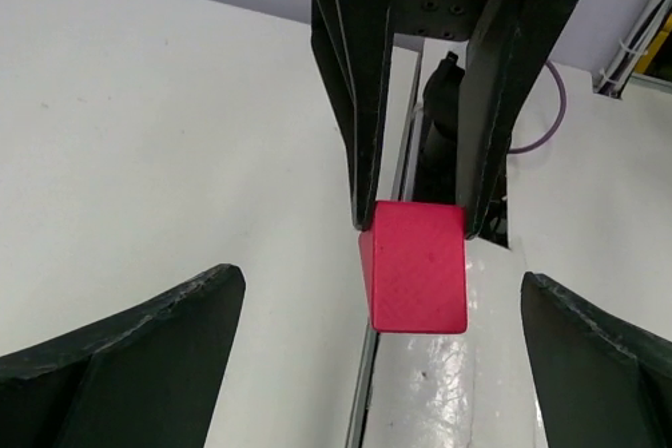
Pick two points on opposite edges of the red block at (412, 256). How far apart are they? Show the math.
Real size ~ 4.0 cm
Opposite edges: (411, 202), (415, 332)
Size in pixels = sqrt((415 - 411)**2 + (332 - 202)**2) = 130 px
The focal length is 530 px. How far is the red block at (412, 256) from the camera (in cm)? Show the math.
Distance = focal length * real size / size in pixels = 530 * 4.0 / 130 = 16.3 cm
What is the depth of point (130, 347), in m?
0.09
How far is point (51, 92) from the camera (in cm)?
59.2
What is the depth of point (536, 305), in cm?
13.3
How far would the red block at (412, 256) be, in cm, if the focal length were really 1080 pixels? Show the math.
Distance = focal length * real size / size in pixels = 1080 * 4.0 / 130 = 33.2 cm
